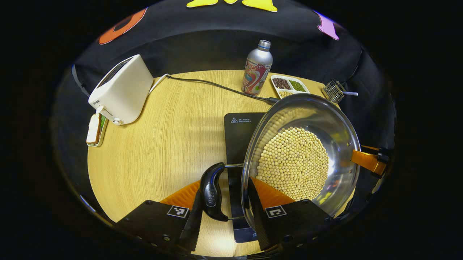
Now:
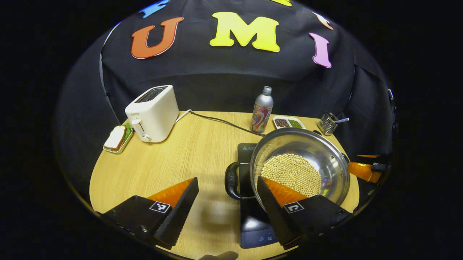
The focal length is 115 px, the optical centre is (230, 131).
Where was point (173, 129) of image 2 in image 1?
[146, 102]
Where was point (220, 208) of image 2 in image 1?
hidden
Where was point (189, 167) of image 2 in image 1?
[168, 150]
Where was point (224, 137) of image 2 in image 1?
[208, 102]
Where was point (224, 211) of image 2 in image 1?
hidden
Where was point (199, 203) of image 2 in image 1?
hidden
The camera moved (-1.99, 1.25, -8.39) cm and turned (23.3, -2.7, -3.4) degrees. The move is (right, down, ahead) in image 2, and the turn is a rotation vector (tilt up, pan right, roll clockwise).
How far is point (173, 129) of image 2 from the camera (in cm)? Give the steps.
In image 1: (146, 102)
Lens distortion: too large to triangulate
Depth by eye ≈ 38.2 cm
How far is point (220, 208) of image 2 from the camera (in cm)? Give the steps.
In image 1: hidden, so can't triangulate
Depth by eye ≈ 19.1 cm
